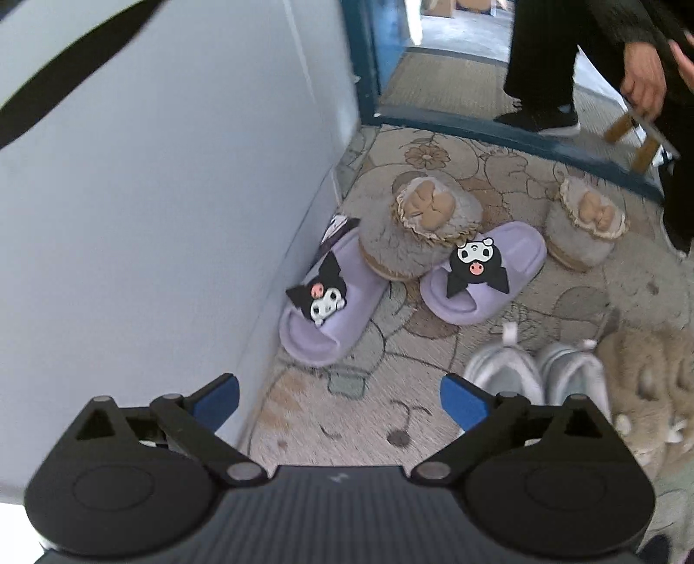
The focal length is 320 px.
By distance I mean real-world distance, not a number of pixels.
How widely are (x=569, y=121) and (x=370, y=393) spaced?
74.8cm

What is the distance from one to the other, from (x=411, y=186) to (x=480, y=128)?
32.4 centimetres

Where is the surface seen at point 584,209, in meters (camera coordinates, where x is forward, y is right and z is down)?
(0.368, 0.361, -0.130)

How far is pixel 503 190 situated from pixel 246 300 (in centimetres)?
46.0

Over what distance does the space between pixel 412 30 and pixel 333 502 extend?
3.713ft

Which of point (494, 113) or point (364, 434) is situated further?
point (494, 113)

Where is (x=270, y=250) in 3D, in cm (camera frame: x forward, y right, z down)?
(35.4, -8.2, -5.2)

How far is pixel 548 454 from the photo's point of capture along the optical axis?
5.5 centimetres

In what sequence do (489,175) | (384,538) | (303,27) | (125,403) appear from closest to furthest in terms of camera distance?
(384,538) → (125,403) → (303,27) → (489,175)

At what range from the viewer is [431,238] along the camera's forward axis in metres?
0.371

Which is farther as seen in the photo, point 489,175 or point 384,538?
point 489,175

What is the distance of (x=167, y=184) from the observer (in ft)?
0.654

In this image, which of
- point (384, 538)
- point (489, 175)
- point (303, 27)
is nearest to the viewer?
point (384, 538)

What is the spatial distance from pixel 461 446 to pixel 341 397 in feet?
1.110

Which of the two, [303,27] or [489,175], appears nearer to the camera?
[303,27]

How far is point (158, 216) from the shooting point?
20.0cm

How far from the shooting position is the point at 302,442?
0.371 metres

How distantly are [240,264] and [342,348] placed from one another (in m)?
0.160

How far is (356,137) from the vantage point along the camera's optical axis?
0.609 meters

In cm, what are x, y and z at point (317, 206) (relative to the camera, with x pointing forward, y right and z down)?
(44.8, -3.6, -12.8)

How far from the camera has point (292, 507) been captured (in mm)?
48

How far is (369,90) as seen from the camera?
1.828 ft

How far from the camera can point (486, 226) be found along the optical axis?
1.526ft
